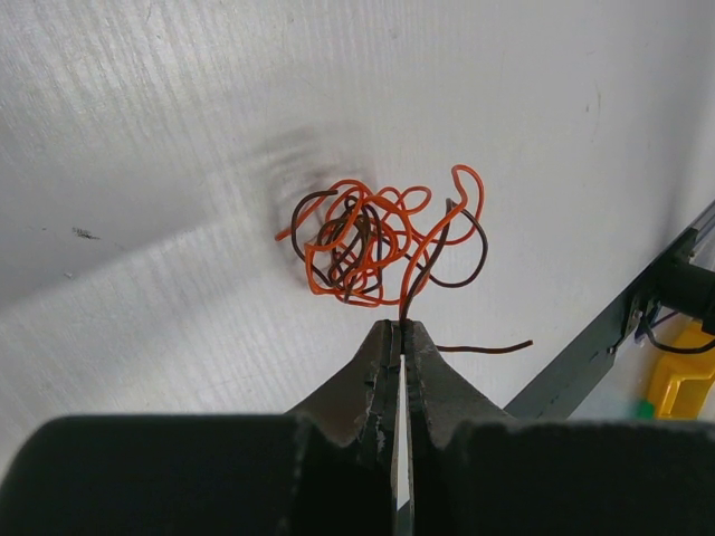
**What's the depth to the spot at (372, 246)? Use centimetres. Number only.**
21.7

**How far off is the spot at (223, 149) from whoever took this picture? Use centimetres. Number only.**
17.0

**Looking at this photo, what's the depth of the spot at (552, 310)? Use centimetres. Number only.**
39.7

**How far is the spot at (539, 59) from me, looking through this camera? Use centimetres. Number only.**
26.2

